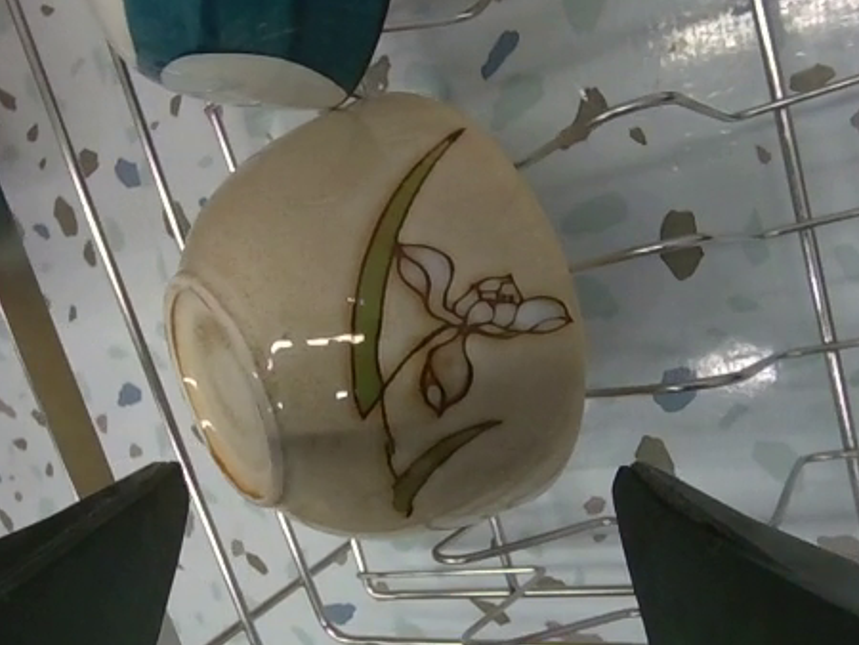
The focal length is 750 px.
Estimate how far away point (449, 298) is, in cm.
14.8
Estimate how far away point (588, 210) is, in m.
0.23
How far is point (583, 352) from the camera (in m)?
0.16
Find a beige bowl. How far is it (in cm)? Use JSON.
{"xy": [378, 334], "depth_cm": 14.7}
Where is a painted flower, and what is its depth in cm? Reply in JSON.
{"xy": [493, 312], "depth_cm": 15.1}
